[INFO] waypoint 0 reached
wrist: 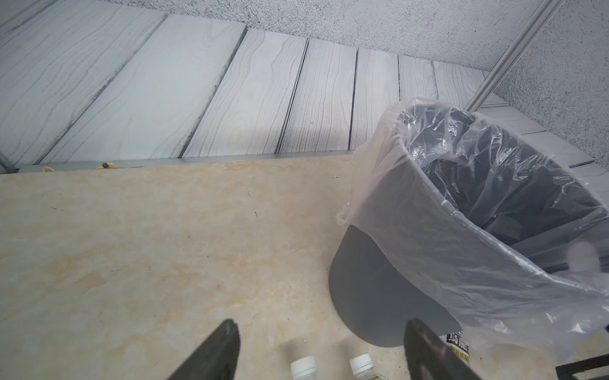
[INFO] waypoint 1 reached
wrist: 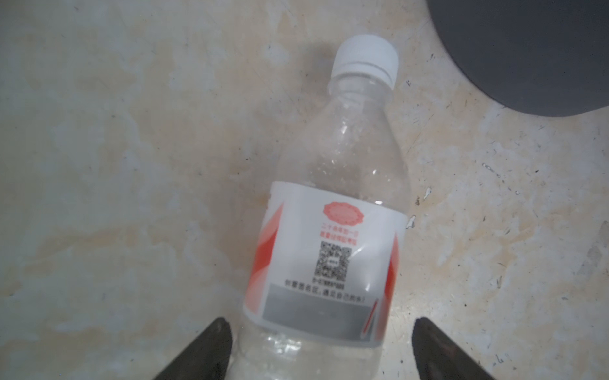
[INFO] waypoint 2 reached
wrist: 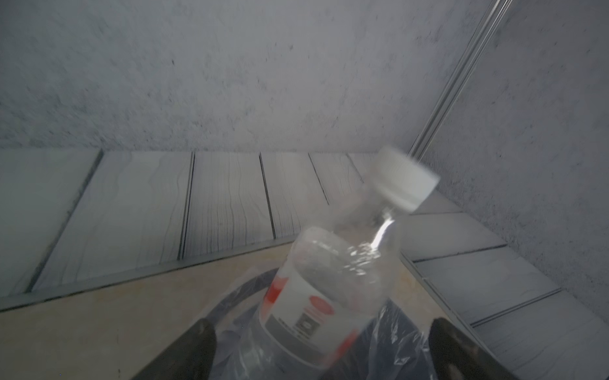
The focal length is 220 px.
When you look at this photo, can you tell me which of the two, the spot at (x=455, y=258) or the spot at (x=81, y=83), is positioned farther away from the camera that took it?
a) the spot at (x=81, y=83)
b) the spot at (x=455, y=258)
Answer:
b
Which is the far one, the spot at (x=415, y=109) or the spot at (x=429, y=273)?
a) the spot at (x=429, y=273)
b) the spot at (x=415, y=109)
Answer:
b
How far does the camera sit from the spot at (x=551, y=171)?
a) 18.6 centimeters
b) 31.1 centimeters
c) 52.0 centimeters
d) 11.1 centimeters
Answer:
c
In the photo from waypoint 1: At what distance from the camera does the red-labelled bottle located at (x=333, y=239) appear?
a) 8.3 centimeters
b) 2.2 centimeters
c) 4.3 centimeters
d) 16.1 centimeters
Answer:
a
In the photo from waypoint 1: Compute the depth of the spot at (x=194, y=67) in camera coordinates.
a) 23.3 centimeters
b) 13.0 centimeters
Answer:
b
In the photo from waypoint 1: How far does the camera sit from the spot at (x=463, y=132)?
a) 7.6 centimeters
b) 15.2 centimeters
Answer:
b
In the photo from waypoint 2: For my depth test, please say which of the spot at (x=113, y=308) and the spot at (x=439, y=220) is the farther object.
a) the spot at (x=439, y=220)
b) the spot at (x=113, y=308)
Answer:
a
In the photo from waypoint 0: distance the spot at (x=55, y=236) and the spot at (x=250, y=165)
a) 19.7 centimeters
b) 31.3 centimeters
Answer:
b
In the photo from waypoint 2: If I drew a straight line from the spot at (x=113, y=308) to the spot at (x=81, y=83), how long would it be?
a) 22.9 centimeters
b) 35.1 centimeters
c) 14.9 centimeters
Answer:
b
